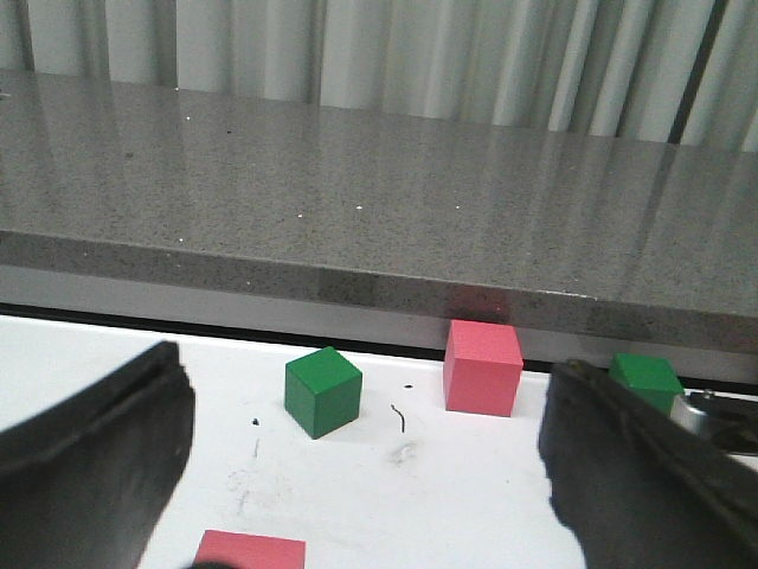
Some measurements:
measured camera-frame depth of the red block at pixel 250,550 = 32.6 centimetres.
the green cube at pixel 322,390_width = 7.7 centimetres.
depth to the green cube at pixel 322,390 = 46.7 centimetres.
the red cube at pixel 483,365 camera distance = 50.4 centimetres.
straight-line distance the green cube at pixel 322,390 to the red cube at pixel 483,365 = 14.2 centimetres.
